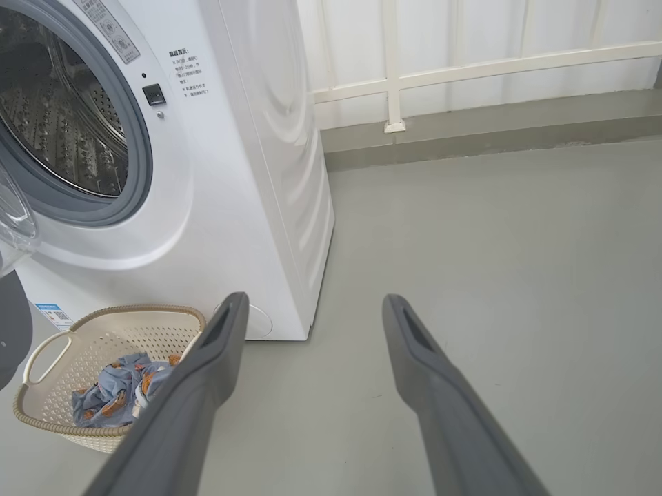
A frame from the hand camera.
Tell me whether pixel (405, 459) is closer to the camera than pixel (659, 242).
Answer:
Yes.
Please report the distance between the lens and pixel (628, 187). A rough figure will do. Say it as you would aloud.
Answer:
Eighty-four centimetres.
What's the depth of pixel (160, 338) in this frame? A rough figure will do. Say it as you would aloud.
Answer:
Sixty-two centimetres.
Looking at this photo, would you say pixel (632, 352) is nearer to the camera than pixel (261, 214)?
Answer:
No.
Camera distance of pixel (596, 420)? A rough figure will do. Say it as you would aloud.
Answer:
Forty-six centimetres.
